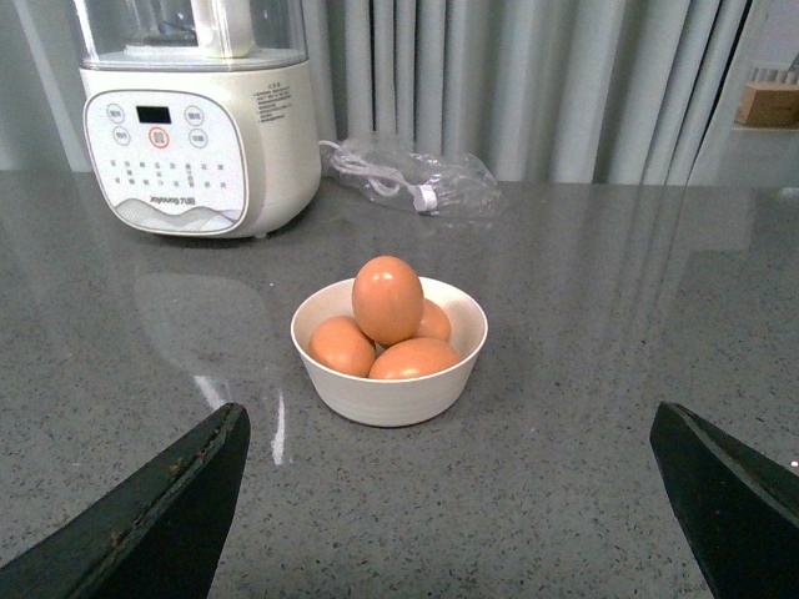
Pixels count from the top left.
Operator: Vector, fingertips to the top egg, camera axes x right, y down, z forward, millimetres.
Robot: (-16, -33, 187)
